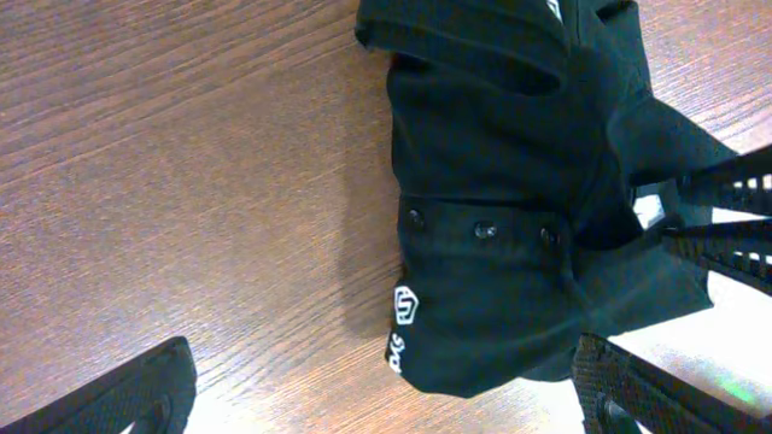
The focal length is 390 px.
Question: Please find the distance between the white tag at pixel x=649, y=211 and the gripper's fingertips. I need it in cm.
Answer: 24.7

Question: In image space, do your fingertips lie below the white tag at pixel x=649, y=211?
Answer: yes

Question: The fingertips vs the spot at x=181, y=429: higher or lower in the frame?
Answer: higher

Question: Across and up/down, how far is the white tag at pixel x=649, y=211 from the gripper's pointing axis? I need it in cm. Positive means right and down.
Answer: 17.8, 4.0

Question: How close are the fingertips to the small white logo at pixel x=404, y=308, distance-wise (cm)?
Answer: 13.4

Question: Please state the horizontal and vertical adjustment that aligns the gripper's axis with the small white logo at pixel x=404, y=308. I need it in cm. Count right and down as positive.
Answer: 1.1, 7.5

